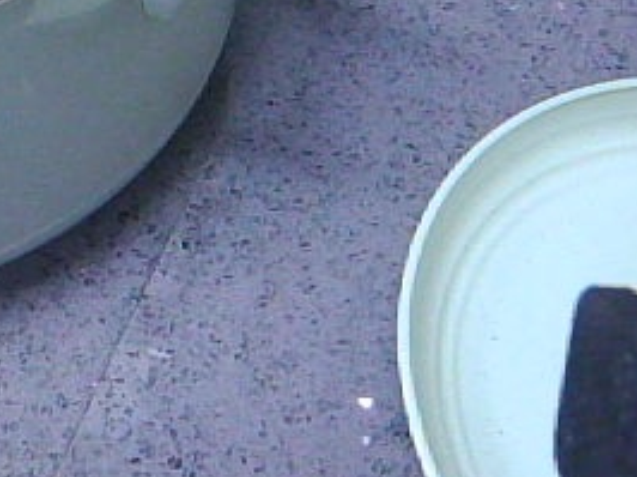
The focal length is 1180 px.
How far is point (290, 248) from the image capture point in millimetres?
375

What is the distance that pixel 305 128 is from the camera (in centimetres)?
39.7

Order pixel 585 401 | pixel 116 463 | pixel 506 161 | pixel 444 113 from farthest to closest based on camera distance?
pixel 444 113 → pixel 506 161 → pixel 116 463 → pixel 585 401

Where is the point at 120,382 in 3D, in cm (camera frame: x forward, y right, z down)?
(34.9, -5.7, 4.1)

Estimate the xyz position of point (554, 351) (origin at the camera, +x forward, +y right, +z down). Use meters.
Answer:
(0.361, 0.068, 0.032)

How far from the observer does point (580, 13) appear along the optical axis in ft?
1.423

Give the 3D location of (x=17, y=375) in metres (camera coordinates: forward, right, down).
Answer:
(0.345, -0.086, 0.039)

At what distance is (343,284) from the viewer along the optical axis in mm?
372

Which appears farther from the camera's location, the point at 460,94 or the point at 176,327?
the point at 460,94

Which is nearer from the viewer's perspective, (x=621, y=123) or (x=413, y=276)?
(x=413, y=276)

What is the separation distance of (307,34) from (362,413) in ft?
0.449

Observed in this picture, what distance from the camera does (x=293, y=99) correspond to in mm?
401

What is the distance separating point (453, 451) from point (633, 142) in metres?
0.119

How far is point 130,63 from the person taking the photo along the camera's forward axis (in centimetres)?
29.7

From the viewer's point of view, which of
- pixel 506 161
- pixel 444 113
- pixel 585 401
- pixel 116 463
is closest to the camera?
pixel 585 401

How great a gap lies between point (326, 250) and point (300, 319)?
2.5 centimetres

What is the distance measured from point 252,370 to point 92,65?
11.3 centimetres

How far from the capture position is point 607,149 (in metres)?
0.383

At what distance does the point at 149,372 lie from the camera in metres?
0.351

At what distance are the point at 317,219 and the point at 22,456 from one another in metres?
0.114

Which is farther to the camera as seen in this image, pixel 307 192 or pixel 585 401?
pixel 307 192

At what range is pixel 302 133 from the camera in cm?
39.6

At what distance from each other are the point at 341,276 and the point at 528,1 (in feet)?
0.444
